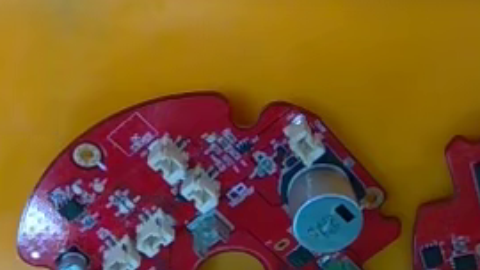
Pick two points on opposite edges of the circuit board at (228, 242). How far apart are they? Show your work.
True size ≈ 9.2 cm
Opposite edges: (20, 228), (375, 252)
Size in pixels = √((375 − 20)² + (252 − 228)²) = 356 px
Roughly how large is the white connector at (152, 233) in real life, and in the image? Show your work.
True size ≈ 1.1 cm
Opposite edges: (137, 249), (170, 216)
Size in pixels = √((170 − 137)² + (249 − 216)²) = 47 px
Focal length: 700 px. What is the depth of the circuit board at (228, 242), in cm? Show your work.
Depth = focal length × true size ÷ size in pixels = 700 × 9.2 ÷ 356 = 18.1 cm
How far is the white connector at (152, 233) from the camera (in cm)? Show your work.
Depth = focal length × true size ÷ size in pixels = 700 × 1.1 ÷ 47 = 16.4 cm
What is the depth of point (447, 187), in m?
0.18
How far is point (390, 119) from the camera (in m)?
0.17
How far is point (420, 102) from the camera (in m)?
0.17
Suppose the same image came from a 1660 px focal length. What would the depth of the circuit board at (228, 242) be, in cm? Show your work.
Depth = focal length × true size ÷ size in pixels = 1660 × 9.2 ÷ 356 = 42.9 cm
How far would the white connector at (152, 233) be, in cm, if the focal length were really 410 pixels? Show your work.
Depth = focal length × true size ÷ size in pixels = 410 × 1.1 ÷ 47 = 9.6 cm
